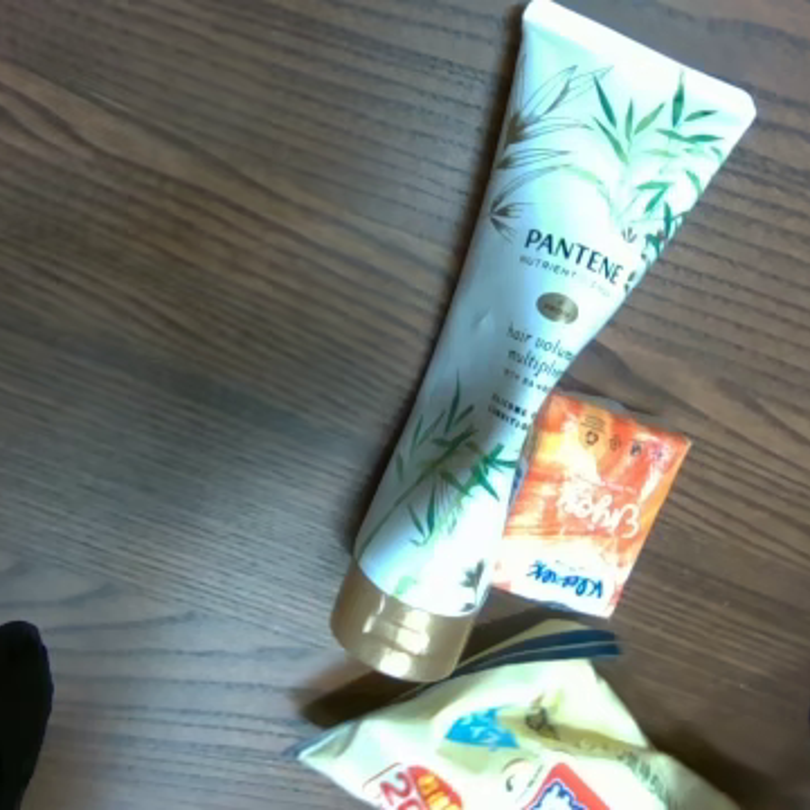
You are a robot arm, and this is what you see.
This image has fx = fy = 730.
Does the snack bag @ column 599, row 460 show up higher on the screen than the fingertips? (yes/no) yes
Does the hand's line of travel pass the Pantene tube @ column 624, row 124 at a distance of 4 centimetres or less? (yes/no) no
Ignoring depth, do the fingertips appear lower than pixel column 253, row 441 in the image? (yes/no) yes
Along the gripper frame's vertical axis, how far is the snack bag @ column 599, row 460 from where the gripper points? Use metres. down by 0.053 metres
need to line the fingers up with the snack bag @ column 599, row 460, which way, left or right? right
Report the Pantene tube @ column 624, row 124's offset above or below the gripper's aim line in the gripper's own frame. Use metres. up by 0.052 metres
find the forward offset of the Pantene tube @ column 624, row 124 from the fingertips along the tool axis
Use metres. approx. 0.156 metres
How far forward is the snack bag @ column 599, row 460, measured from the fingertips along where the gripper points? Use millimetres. approx. 144 millimetres
